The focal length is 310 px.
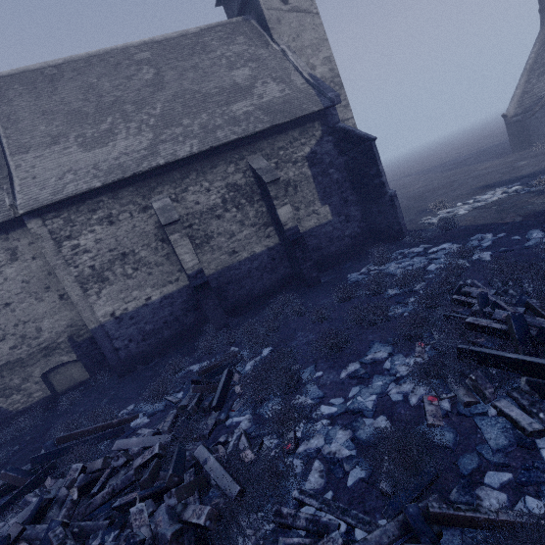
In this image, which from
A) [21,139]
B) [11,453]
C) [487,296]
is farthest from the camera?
[21,139]

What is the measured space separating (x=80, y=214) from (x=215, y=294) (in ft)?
19.0

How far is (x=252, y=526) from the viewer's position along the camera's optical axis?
13.8 feet

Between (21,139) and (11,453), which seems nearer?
(11,453)

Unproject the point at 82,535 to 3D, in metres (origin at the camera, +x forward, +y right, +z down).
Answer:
(5.36, -3.12, 4.35)

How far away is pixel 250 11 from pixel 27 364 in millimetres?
19422

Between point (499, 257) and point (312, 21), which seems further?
point (312, 21)

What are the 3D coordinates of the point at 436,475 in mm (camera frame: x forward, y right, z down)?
(3846, 2067, 2547)

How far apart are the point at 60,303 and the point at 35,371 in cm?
273

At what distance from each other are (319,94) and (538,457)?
48.8 ft

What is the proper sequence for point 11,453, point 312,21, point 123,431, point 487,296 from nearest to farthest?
point 487,296 < point 123,431 < point 11,453 < point 312,21

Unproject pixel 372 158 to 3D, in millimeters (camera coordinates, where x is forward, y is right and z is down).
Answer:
(13871, 4551, -5131)

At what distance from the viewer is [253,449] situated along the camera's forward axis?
5520 mm

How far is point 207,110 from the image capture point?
13.8m

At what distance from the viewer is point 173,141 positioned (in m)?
12.7

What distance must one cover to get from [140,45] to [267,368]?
1621 cm

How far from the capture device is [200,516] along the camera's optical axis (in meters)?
4.24

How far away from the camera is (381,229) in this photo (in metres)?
15.0

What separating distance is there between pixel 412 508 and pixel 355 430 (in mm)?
1850

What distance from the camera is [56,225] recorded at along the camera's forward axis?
11.7 meters

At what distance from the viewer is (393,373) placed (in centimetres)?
599

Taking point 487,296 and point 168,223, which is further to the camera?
point 168,223

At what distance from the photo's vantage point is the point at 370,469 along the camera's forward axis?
4375 millimetres
